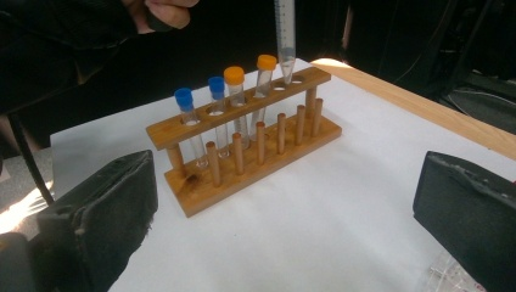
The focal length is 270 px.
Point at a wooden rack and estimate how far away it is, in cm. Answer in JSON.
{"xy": [291, 138], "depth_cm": 36.1}
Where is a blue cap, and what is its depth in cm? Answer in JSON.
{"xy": [183, 93], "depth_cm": 25.0}
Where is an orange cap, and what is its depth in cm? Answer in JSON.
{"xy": [234, 73], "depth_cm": 27.2}
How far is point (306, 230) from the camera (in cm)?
26.9
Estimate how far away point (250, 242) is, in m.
0.261
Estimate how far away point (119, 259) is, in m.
0.067
